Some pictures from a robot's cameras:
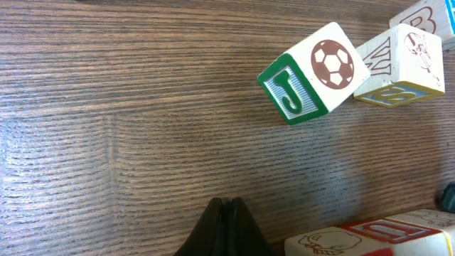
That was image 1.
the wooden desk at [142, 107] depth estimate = 10 centimetres
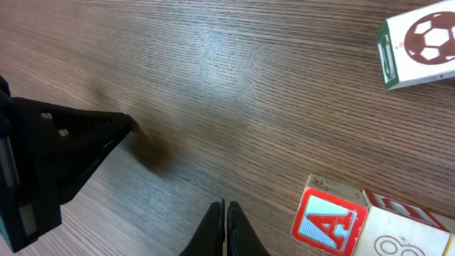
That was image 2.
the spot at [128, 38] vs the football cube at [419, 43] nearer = the football cube at [419, 43]
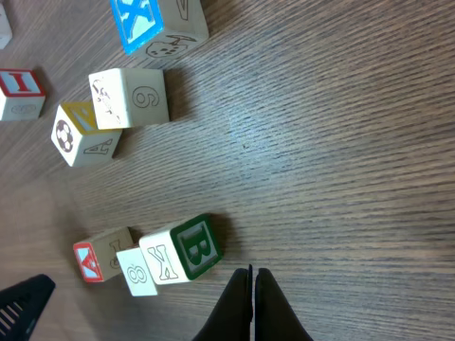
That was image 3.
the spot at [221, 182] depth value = 17 centimetres
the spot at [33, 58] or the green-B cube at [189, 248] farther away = the spot at [33, 58]
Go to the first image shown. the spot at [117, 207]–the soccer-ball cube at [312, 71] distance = 9 centimetres
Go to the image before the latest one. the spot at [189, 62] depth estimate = 18 centimetres
